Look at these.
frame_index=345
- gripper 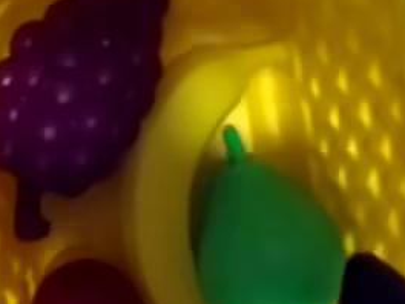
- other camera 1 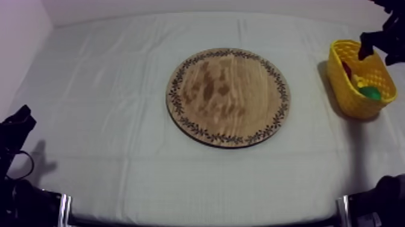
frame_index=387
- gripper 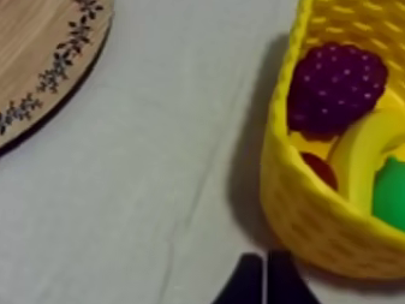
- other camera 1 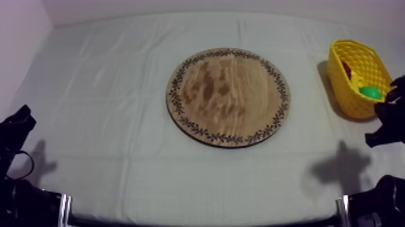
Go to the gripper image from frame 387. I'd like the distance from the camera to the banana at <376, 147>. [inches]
About 12.6 in

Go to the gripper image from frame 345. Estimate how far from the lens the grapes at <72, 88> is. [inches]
About 8.8 in

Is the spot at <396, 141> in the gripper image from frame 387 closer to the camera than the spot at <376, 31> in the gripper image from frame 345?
No

